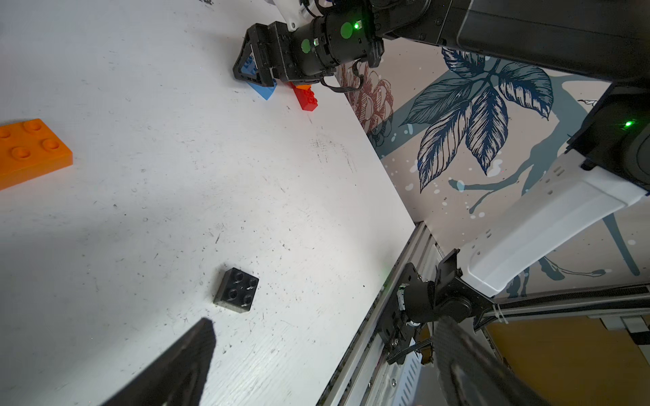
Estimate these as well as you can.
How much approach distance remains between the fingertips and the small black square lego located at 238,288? 10.3 cm
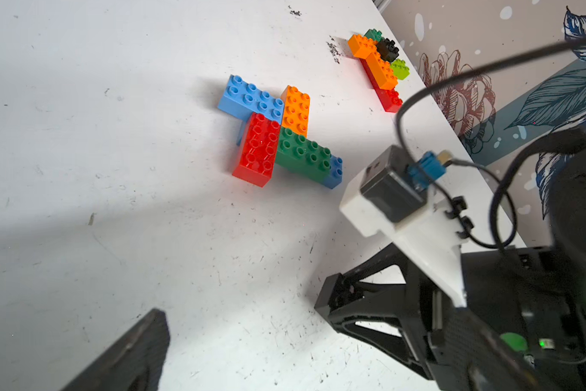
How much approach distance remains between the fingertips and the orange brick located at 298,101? 26.6 cm
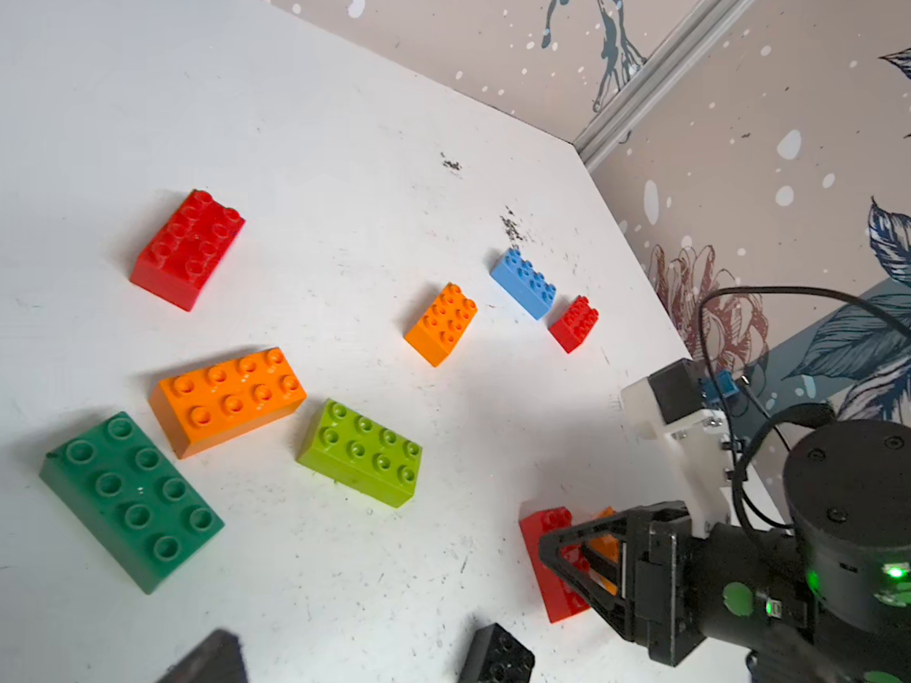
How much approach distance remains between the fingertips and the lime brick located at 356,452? 17.3 cm
